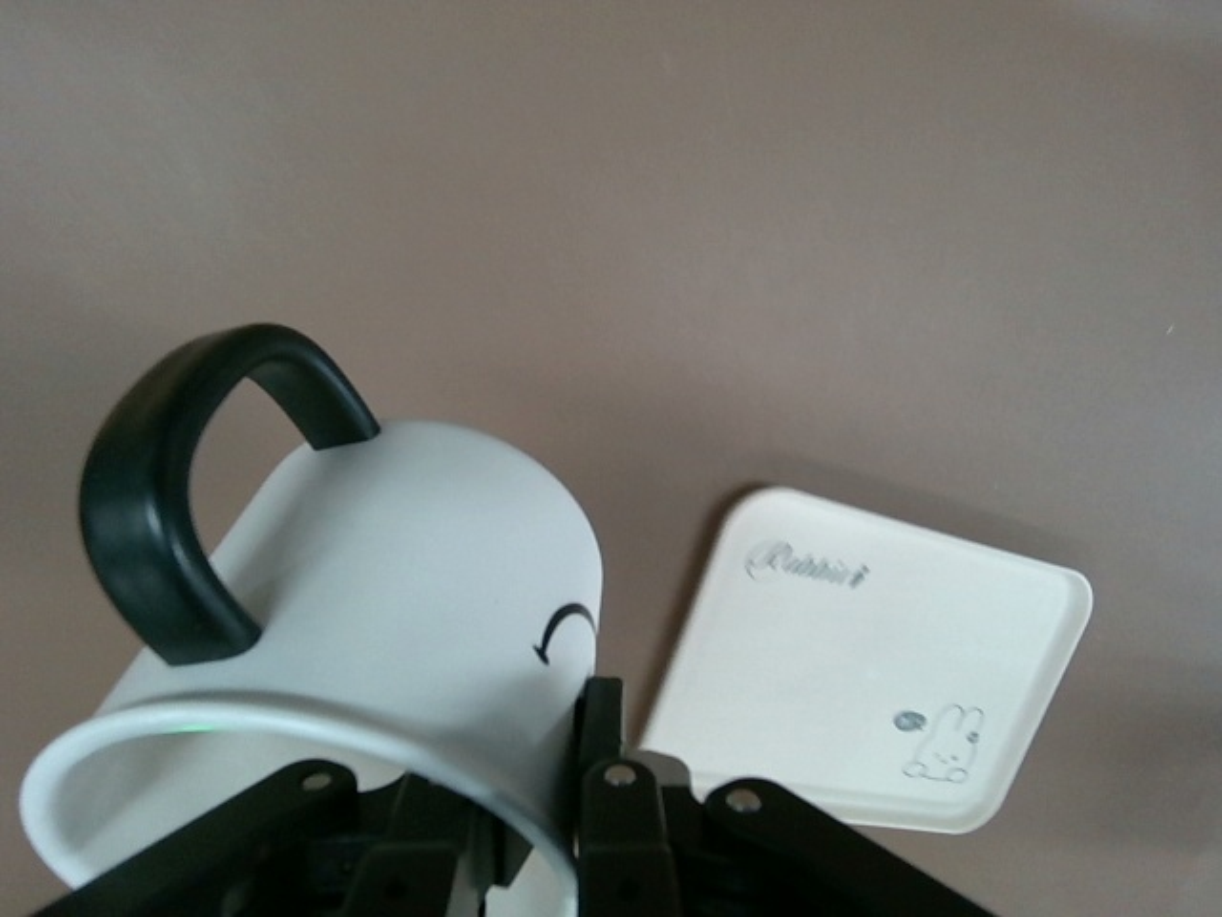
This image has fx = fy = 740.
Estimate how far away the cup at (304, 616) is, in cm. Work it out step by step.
Physical size ≈ 9.0 cm
Opposite edges: (115, 601), (595, 640)
Size in the image = √((595 − 115)² + (640 − 601)²) = 482 px
Depth = focal length × physical size ÷ size in the image = 740 × 9.0 ÷ 482 = 13.8 cm
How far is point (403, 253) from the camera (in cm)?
36.6
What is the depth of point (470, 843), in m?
0.10
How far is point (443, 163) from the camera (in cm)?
36.0
